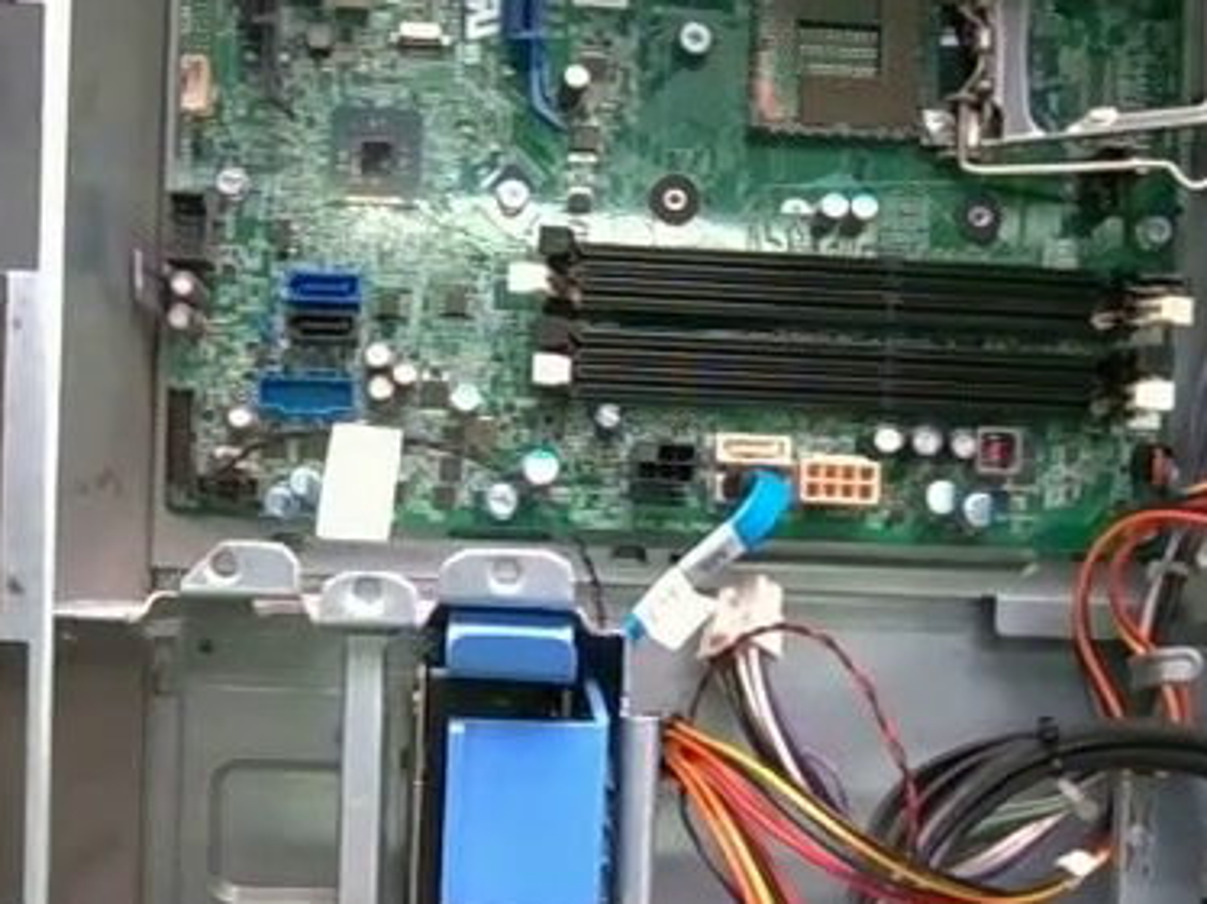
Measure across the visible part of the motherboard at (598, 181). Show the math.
Physical span ~ 24.3 cm
Opposite edges: (173, 168), (1180, 199)
Span in pixels = sqrt((1180 - 173)**2 + (199 - 168)**2) = 1007 px
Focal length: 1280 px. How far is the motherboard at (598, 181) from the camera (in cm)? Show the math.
Distance from the camera = focal length * physical span / span in pixels = 1280 * 24.3 / 1007 = 30.9 cm
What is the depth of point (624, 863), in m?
0.18
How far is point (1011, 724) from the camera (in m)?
0.32
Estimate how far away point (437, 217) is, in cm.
30.2
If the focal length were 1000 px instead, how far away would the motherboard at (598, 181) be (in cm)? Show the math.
Distance from the camera = focal length * physical span / span in pixels = 1000 * 24.3 / 1007 = 24.1 cm
